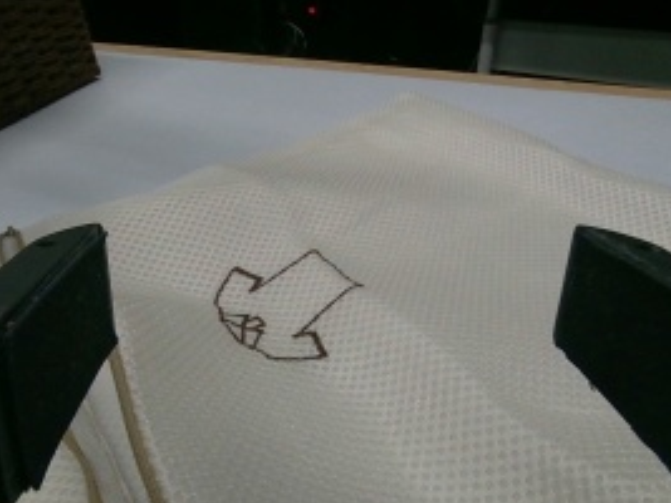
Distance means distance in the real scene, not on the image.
> How far does the point at <463, 383> sit from the point at <250, 282>? Answer in a sentence.
The straight-line distance between the point at <250, 282> and the point at <463, 383> is 10.2 centimeters.
> The point at <250, 282> vs the point at <310, 104>: is the first one nearer the camera?
Yes.
> The point at <222, 373> or the point at <579, 134>: which one is nearer the camera? Answer in a sentence.
For the point at <222, 373> versus the point at <579, 134>, closer to the camera is the point at <222, 373>.
> Find the real distance, not the image one, between the point at <310, 104> and the point at <368, 220>. Answer in a sentence.
The distance separating the point at <310, 104> and the point at <368, 220> is roughly 19.2 centimeters.
> delta depth the point at <368, 220> vs the point at <463, 383>? Answer in a sentence.
With the point at <463, 383> set to zero depth, the point at <368, 220> sits at 8.9 centimeters.
> Give me the range from the camera to the point at <496, 127>. Answer in a sentence.
The image puts the point at <496, 127> at a depth of 35.8 centimeters.
> What's the 3D distance the point at <496, 127> to the point at <579, 134>? Answer in a sentence.
Measured in 3D, the distance from the point at <496, 127> to the point at <579, 134> is 7.0 centimeters.
